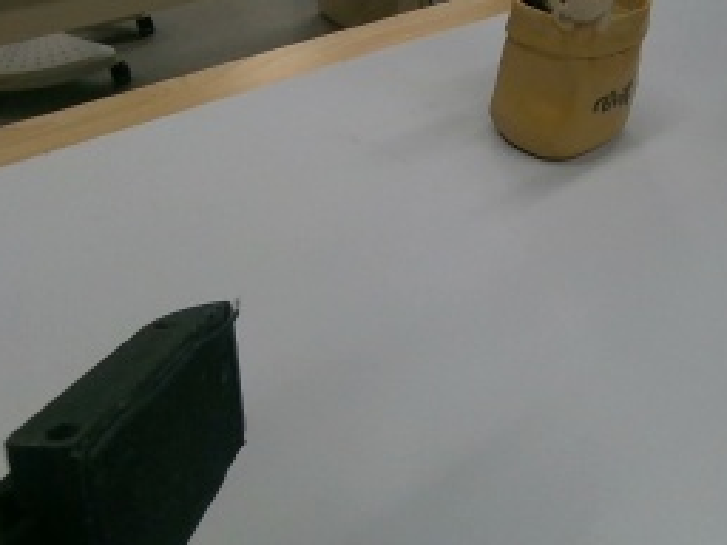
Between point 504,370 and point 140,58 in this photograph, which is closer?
point 504,370

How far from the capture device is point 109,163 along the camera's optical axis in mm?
372

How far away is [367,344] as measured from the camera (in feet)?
0.83

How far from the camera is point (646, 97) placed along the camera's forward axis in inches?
15.39

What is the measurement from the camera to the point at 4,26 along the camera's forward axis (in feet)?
4.17

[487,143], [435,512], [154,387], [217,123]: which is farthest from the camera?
[217,123]

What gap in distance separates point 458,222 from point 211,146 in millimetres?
161

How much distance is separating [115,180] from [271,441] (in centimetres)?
20.3

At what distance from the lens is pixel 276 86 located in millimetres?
435

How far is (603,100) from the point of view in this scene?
320mm

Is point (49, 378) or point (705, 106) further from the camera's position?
point (705, 106)

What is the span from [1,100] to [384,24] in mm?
1605

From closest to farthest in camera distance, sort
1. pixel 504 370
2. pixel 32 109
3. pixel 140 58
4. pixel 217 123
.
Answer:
1. pixel 504 370
2. pixel 217 123
3. pixel 32 109
4. pixel 140 58

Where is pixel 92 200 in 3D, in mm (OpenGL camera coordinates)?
(-141, 38, -344)

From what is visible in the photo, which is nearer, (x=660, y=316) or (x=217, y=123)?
(x=660, y=316)

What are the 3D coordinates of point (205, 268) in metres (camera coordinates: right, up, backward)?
(-0.072, 0.002, -0.297)

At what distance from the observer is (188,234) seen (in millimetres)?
316

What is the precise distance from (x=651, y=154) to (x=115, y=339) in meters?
0.29

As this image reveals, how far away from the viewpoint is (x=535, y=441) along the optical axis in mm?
212

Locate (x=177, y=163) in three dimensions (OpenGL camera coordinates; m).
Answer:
(-0.104, 0.062, -0.366)

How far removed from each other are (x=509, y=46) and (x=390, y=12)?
60.61 inches

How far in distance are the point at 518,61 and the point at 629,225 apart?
10.6 centimetres

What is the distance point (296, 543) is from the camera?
0.19 m
